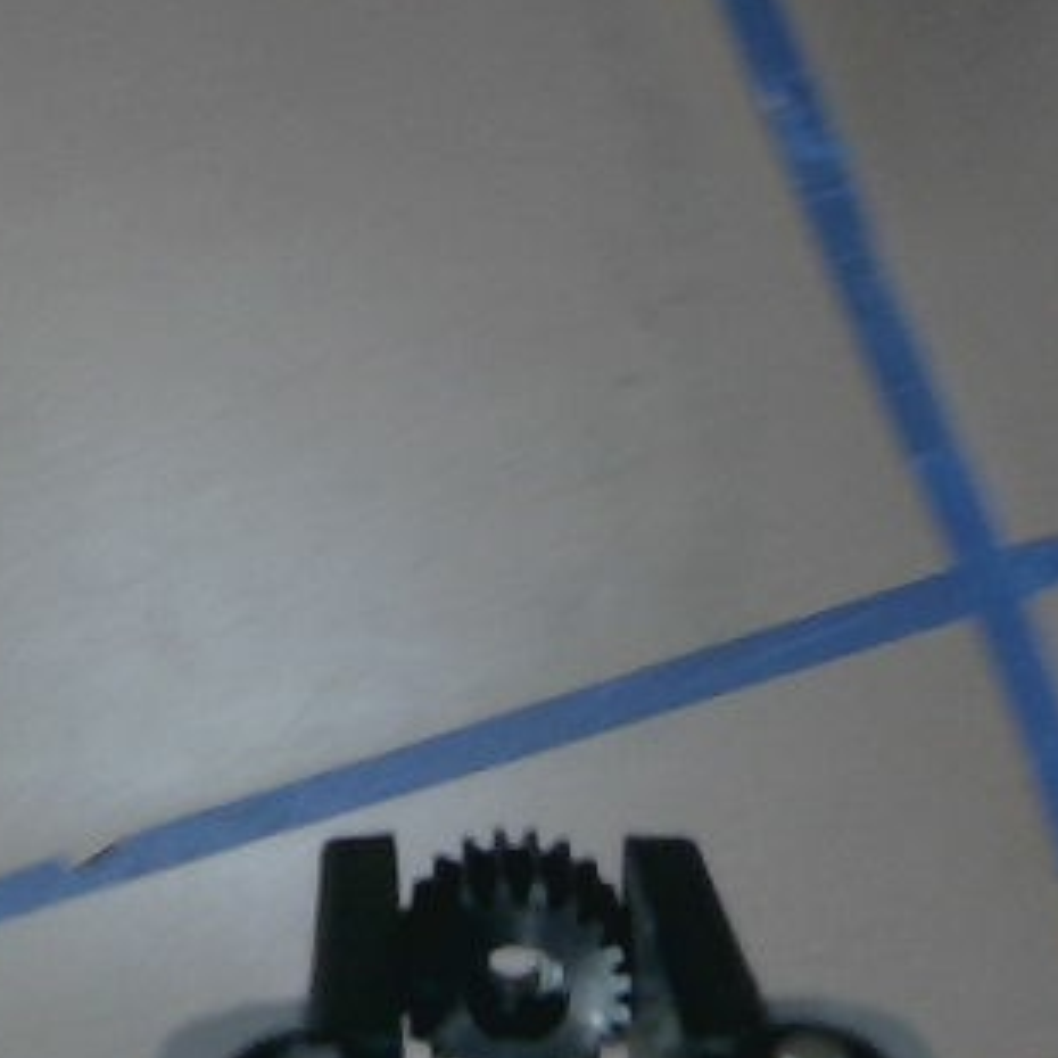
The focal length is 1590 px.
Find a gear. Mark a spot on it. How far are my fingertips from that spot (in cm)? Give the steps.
Where the fingertips would meet: at (509, 936), depth: about 16.0 cm
Gear: at (517, 930), depth: about 13.9 cm
Forward = object depth - fingertip depth = 13.9 - 16.0 = -2.1 cm
Right of the fingertips: about -0.1 cm
Down from the fingertips: about -0.8 cm
Straight-line distance = sqrt(forward^2 + right^2 + down^2) = sqrt((-2.1)^2 + (-0.1)^2 + (-0.8)^2) = 2.2 cm
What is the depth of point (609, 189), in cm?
27.8
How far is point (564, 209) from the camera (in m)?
0.28
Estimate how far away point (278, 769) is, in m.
0.32
